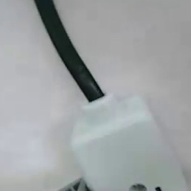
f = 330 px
Query: Is it more than 0.16 m from the camera to the spot at pixel (x=183, y=15)?
Result: no
Query: How far is the spot at pixel (x=116, y=74) from me, looking through this camera? Report lengths in m.
Result: Maybe 0.113 m.
Query: i need the depth for the spot at pixel (x=38, y=57)
Report lengths in m.
Result: The camera is 0.111 m from the spot at pixel (x=38, y=57).
